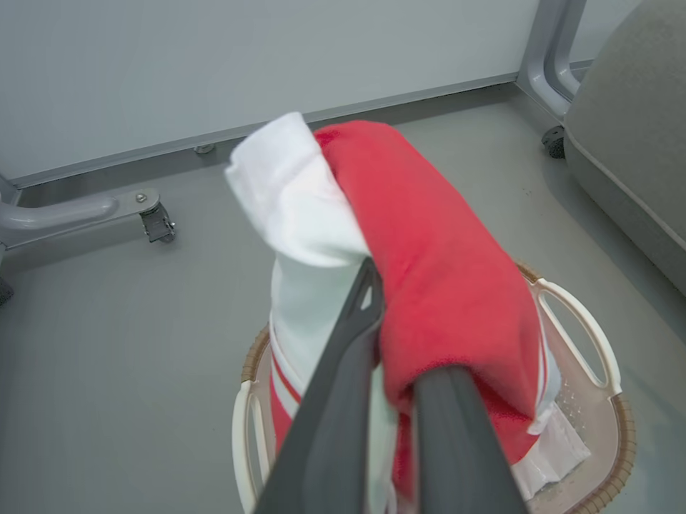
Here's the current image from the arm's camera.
Of point column 446, row 391 and point column 26, row 18, the one farther from the camera is point column 26, row 18.
In the comparison between point column 224, row 382 and point column 551, row 214, the closer to the camera is point column 224, row 382.
Comparing point column 570, row 307 with point column 38, row 40, the nearer to the camera is point column 570, row 307.
The real-world distance between point column 224, row 382 and point column 38, row 40 is approximately 49.1 cm.
Between point column 570, row 307 and point column 26, row 18, the distance is 68.7 cm.
The camera sees point column 127, row 138 at a depth of 58.1 cm.
